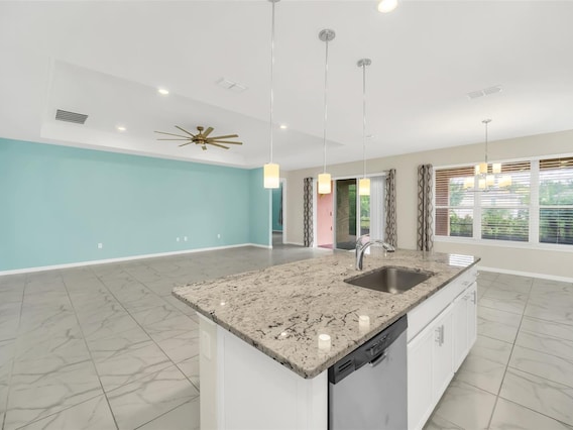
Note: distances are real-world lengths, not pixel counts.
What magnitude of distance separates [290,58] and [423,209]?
4978 millimetres

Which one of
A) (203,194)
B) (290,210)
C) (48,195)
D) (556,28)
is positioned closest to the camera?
(556,28)

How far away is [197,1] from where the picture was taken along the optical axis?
5.79 ft

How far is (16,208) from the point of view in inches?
198

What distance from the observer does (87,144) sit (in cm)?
537

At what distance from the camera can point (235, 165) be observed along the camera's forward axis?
7731 millimetres

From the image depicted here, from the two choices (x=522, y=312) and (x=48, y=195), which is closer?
(x=522, y=312)

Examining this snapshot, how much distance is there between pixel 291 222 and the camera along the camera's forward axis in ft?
30.4

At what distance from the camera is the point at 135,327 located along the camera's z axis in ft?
9.28

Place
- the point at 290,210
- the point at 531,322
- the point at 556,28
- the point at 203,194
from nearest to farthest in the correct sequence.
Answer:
the point at 556,28, the point at 531,322, the point at 203,194, the point at 290,210

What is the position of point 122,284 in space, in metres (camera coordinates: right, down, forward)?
(-2.68, 1.14, 4.37)

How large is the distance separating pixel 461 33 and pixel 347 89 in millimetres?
1159

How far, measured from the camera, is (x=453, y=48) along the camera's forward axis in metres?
2.22

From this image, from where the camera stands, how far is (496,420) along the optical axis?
1.61 m

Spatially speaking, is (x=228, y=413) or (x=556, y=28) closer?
(x=228, y=413)

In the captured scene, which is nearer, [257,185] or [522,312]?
[522,312]

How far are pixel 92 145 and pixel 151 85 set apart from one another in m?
3.59

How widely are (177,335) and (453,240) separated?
5.76 metres

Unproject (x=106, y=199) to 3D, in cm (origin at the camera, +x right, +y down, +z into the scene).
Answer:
(-406, -35, 603)

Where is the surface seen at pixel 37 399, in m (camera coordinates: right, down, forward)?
(-1.68, 1.24, 1.81)

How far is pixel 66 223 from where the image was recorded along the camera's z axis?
18.2 feet

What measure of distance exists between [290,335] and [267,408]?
282 mm

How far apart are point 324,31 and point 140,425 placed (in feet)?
9.65
